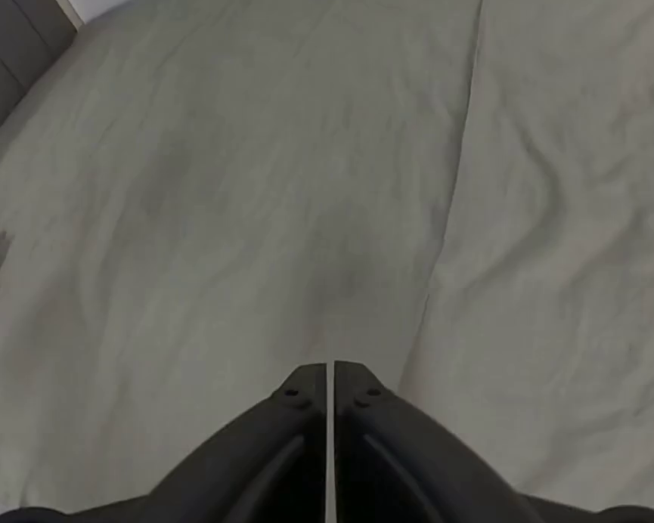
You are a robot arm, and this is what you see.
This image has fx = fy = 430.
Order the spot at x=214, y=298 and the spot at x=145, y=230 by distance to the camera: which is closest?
Pretty sure it's the spot at x=214, y=298.
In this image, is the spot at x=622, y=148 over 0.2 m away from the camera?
Yep
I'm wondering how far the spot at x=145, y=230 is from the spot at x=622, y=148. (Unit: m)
Just about 0.435 m.
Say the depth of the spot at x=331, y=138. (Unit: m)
Close to 0.381 m.
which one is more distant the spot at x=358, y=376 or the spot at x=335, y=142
I think the spot at x=335, y=142.
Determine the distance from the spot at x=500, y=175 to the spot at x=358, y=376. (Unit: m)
Around 0.252 m.
